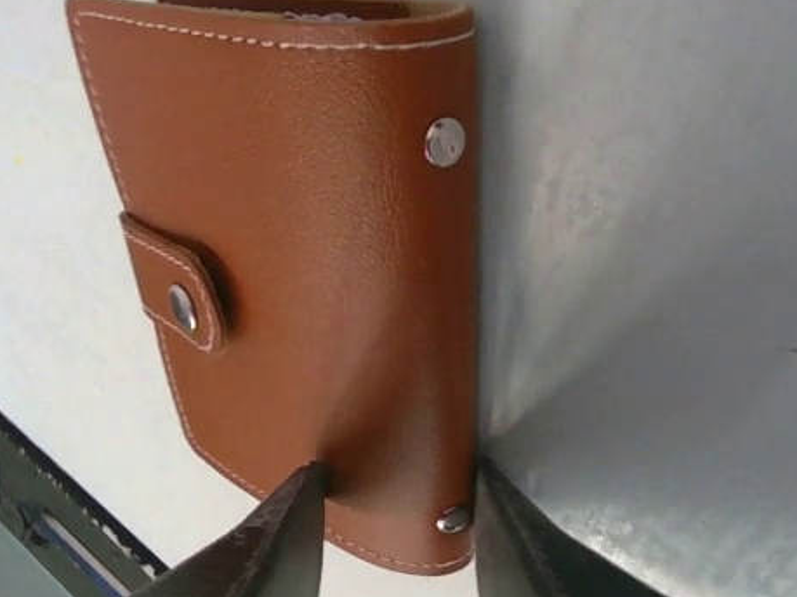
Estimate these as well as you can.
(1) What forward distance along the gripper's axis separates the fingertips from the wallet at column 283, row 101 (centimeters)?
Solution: 2.1
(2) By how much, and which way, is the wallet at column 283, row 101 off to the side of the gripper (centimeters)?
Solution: 1.6 left
